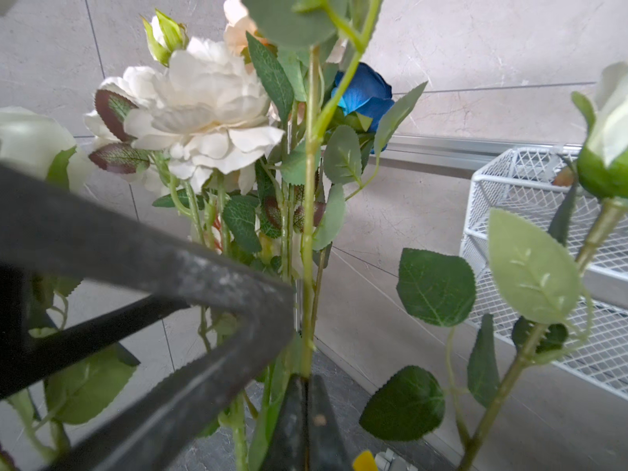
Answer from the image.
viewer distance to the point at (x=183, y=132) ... 11.4 cm
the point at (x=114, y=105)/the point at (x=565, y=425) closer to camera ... the point at (x=114, y=105)
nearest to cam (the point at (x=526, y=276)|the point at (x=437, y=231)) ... the point at (x=526, y=276)
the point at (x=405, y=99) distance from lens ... 16.3 cm
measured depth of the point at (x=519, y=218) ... 10.6 cm
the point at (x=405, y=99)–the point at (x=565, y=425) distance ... 39.3 cm
